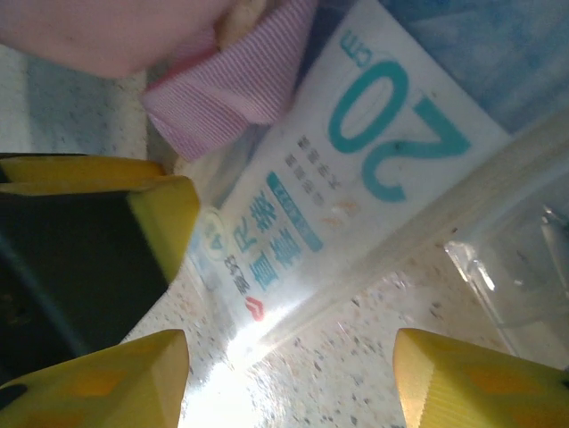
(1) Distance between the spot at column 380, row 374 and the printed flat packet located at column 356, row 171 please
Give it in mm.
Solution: Around 68 mm
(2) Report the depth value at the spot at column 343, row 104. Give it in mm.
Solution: Around 101 mm
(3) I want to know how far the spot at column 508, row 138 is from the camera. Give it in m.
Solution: Around 0.078 m
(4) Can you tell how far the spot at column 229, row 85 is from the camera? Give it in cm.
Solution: Around 10.1 cm
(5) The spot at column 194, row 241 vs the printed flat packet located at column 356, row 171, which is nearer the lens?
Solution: The printed flat packet located at column 356, row 171
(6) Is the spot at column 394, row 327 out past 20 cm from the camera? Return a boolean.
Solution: False
